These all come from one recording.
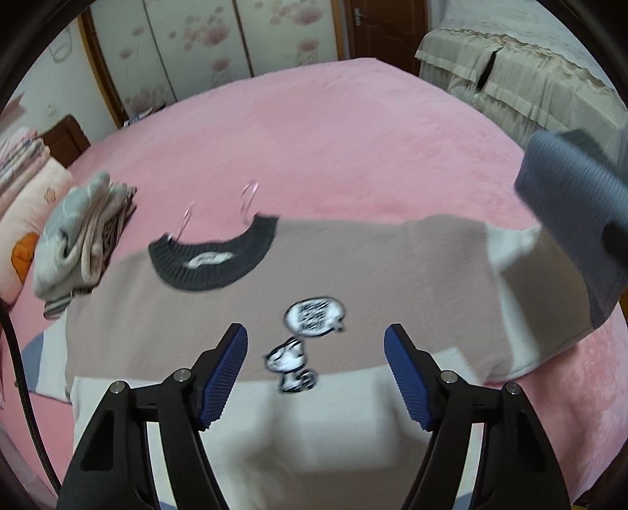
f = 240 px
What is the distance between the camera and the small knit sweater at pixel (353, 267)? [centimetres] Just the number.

21.8

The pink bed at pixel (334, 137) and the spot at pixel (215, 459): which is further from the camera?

pink bed at pixel (334, 137)

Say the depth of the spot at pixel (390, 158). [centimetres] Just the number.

31.4

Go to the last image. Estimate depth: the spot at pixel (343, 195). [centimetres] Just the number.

28.0

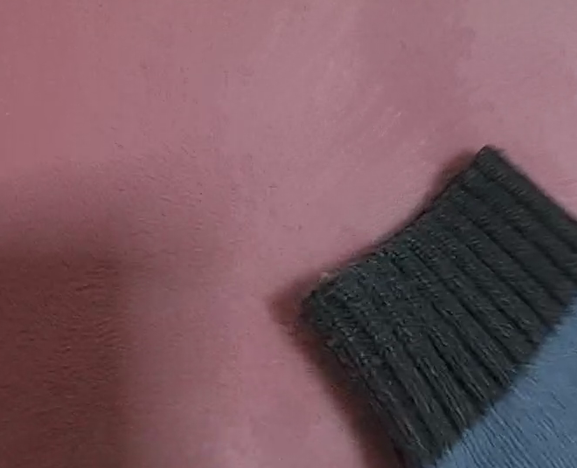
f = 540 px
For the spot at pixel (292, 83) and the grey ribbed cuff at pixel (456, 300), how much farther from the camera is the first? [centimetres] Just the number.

2.4

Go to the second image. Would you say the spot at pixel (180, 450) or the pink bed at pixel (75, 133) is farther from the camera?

pink bed at pixel (75, 133)

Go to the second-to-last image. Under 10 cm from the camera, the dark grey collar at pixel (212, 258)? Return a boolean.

false

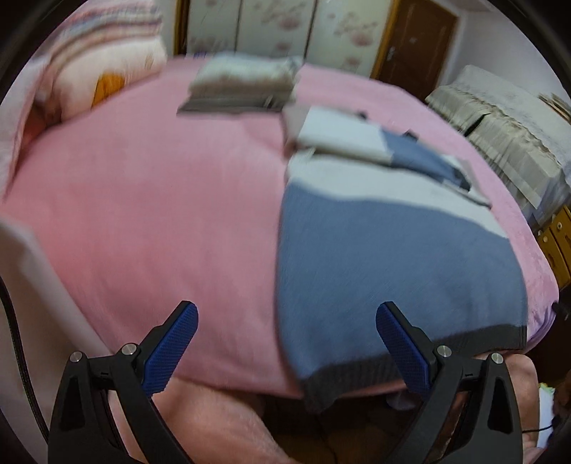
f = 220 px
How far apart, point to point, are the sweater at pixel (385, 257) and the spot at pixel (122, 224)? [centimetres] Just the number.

26.2

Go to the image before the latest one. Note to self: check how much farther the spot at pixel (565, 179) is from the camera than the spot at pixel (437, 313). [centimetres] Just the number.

3.1

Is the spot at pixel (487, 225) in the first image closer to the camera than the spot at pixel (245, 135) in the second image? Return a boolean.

false

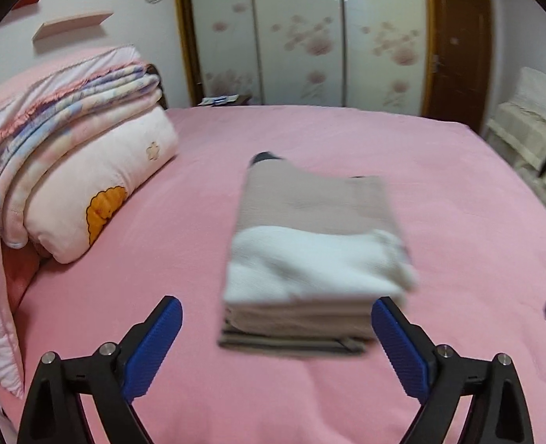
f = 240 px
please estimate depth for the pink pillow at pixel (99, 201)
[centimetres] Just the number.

49.0

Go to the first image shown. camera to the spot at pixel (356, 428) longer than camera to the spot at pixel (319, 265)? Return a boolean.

false

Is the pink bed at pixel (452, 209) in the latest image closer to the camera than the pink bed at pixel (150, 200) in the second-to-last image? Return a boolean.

false

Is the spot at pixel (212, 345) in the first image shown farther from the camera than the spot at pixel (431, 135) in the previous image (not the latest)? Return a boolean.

false

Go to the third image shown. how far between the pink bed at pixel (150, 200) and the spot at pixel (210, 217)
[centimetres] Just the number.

7.4

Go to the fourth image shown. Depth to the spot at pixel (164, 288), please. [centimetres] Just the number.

40.8

